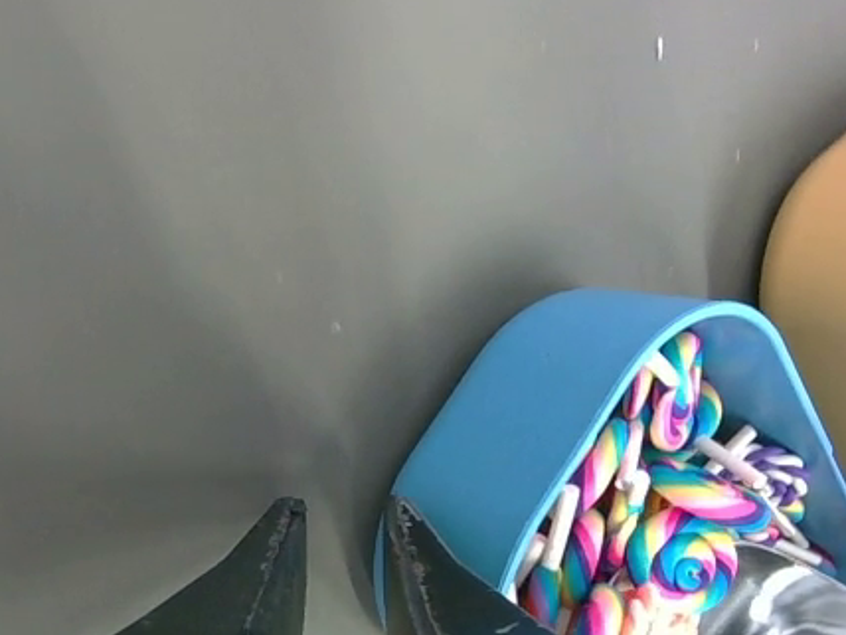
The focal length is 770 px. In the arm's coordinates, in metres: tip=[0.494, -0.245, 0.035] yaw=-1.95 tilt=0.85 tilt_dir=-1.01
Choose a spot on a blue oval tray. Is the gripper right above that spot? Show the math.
Blue oval tray: pixel (518, 422)
Where the gripper would land: (316, 504)
Error right in the image ≈ 0.030 m
Error up in the image ≈ 0.017 m
Image right, in the arm's axes = (cos(yaw), sin(yaw)) = (cos(-1.95), sin(-1.95)) = (-0.370, -0.929)
Image up, in the arm's axes = (-sin(yaw), cos(yaw)) = (0.929, -0.370)
Move = error right × image right + error up × image up = 0.030 × (-0.370, -0.929) + 0.017 × (0.929, -0.370) = (0.005, -0.034) m
Goal = tip + move = (0.494, -0.245) + (0.005, -0.034) = (0.499, -0.279) m
Distance to move = √(0.005² + (-0.034)²) = 0.034 m
Lined up (within 0.02 m)? 0.034 ≥ 0.02, so no
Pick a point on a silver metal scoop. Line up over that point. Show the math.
Silver metal scoop: pixel (787, 616)
Where the gripper would land: (316, 504)
Error right in the image ≈ 0.115 m
Error up in the image ≈ -0.041 m
Image right, in the arm's axes = (cos(yaw), sin(yaw)) = (cos(-1.95), sin(-1.95)) = (-0.370, -0.929)
Image up, in the arm's axes = (-sin(yaw), cos(yaw)) = (0.929, -0.370)
Move = error right × image right + error up × image up = 0.115 × (-0.370, -0.929) + (-0.041) × (0.929, -0.370) = (-0.081, -0.092) m
Goal = tip + move = (0.494, -0.245) + (-0.081, -0.092) = (0.413, -0.337) m
Distance to move = √((-0.081)² + (-0.092)²) = 0.123 m
Lined up before moving (within 0.02 m)? 0.123 ≥ 0.02, so no
